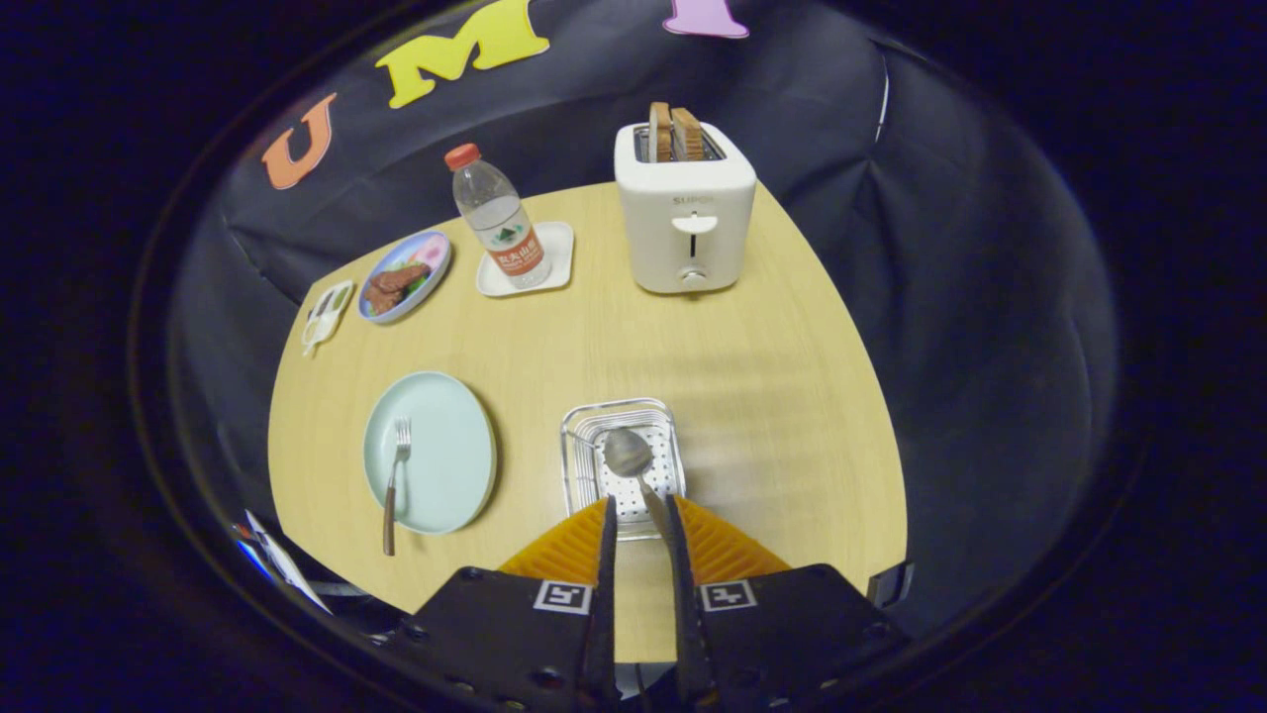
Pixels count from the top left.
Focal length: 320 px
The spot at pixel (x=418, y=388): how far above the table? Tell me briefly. It's 2.0 centimeters up.
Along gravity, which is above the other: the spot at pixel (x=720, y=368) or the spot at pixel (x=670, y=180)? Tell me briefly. It's the spot at pixel (x=670, y=180).
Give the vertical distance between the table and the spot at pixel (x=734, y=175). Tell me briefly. It's 17.1 centimeters up.
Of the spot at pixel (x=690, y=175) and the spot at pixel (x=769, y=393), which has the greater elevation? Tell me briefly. The spot at pixel (x=690, y=175) is higher.
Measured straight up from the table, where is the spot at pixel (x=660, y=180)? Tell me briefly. Its height is 16.7 centimeters.
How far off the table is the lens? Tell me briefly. It's 29.6 centimeters up.
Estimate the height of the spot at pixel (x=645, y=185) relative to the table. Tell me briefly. It's 16.5 centimeters up.
